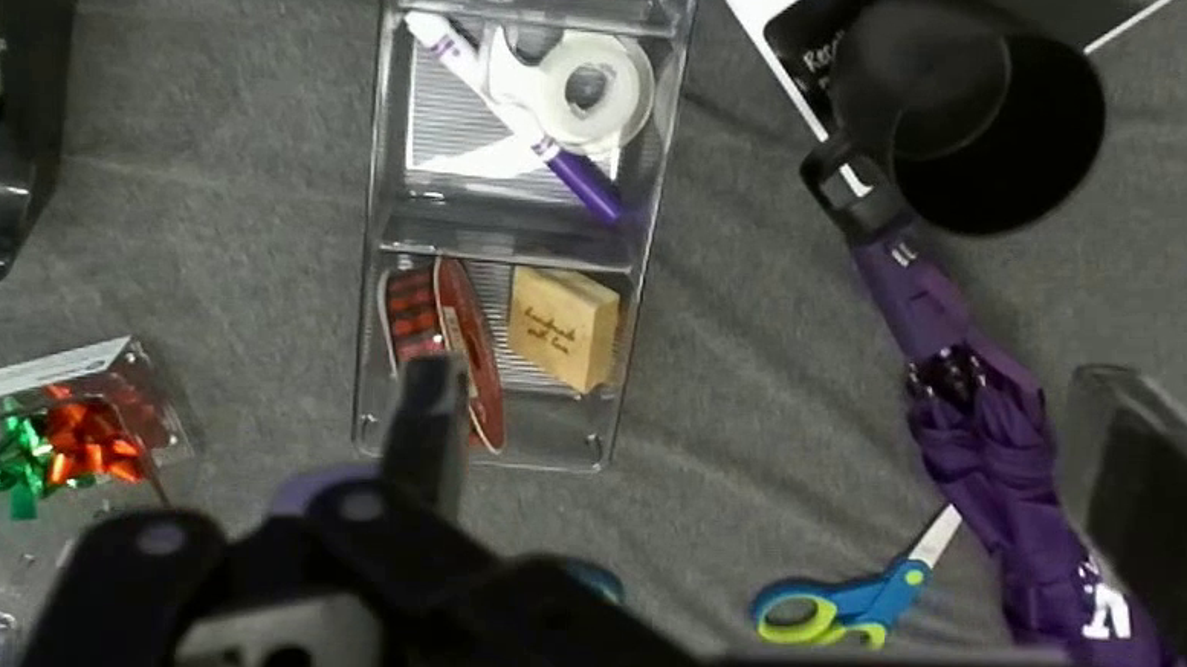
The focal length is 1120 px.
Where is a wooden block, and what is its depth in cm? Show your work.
Location: (562, 319)
Edge pixels: (510, 323), (615, 338)
Size in the image = sqrt((615 - 510)^2 + (338 - 323)^2) = 106 px
Real size ≈ 5.2 cm
Depth = focal length * real size / size in the image = 1120 * 5.2 / 106 = 54.9 cm
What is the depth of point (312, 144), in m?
0.53
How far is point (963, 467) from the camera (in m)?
0.59
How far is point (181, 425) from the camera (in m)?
0.60
